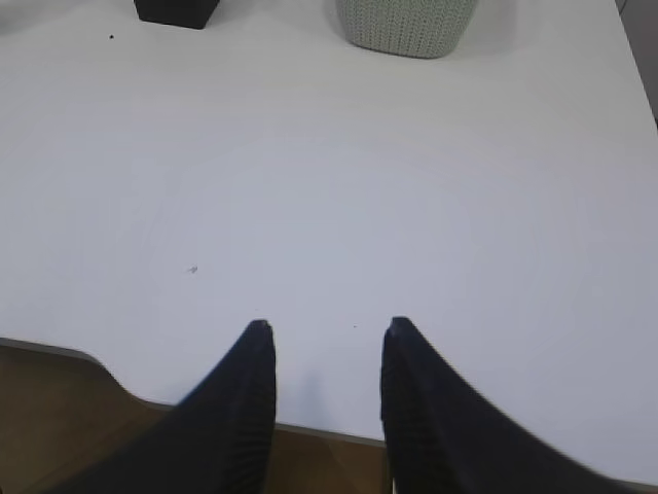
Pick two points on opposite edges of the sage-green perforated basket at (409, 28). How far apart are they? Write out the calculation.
Physical size ≈ 12.4 cm
Opposite edges: (343, 28), (465, 28)
Size in pixels = 465 - 343 = 122 px
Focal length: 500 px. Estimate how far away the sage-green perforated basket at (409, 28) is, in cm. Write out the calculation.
Depth = focal length × physical size / size in pixels = 500 × 12.4 / 122 = 50.8 cm
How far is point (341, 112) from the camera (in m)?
0.479
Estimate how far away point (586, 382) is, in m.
0.336
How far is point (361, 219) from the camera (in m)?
0.406
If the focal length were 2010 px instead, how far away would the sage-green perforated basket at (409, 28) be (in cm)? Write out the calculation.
Depth = focal length × physical size / size in pixels = 2010 × 12.4 / 122 = 204.3 cm
